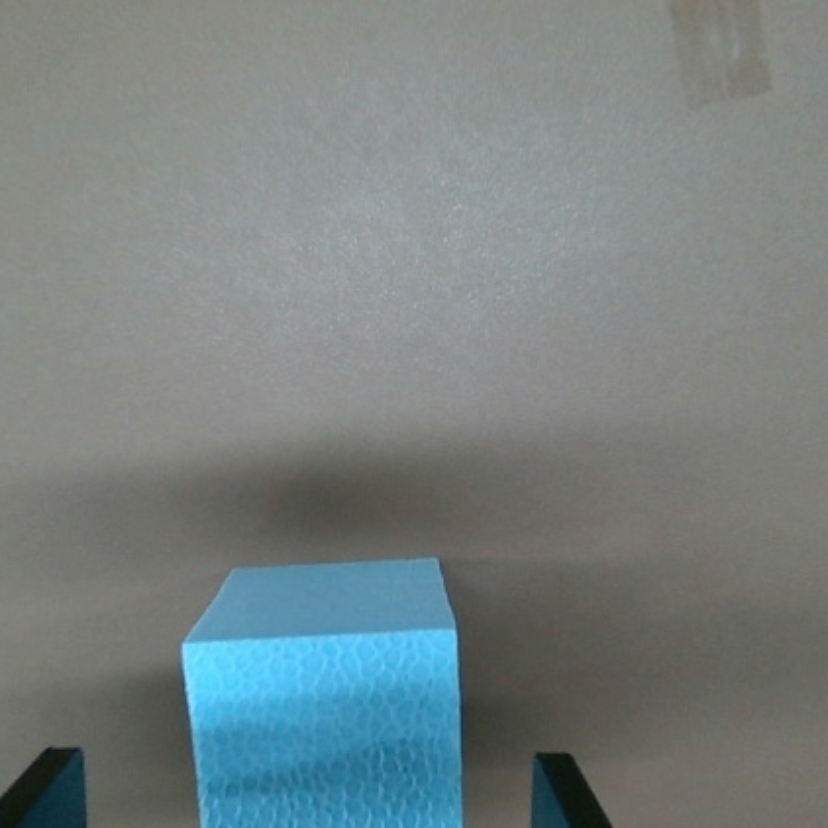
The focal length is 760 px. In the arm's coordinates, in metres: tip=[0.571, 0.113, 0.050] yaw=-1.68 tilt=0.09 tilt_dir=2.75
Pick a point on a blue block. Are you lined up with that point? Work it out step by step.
Blue block: pixel (320, 668)
Going straight down, the gripper lands at: (311, 766)
Gap right in the picture ≈ 0.003 m
Gap up in the picture ≈ 0.026 m
Picture right, in the arm's axes = (cos(yaw), sin(yaw)) = (cos(-1.68), sin(-1.68)) = (-0.109, -0.994)
Picture up, in the arm's axes = (-sin(yaw), cos(yaw)) = (0.994, -0.109)
Move = gap right × picture right + gap up × picture up = 0.003 × (-0.109, -0.994) + 0.026 × (0.994, -0.109) = (0.026, -0.006) m
New position = tip + move = (0.571, 0.113) + (0.026, -0.006) = (0.597, 0.107) m
Distance to move = √(0.026² + (-0.006)²) = 0.027 m
Lined up (within 0.02 m)? 0.027 ≥ 0.02, so no
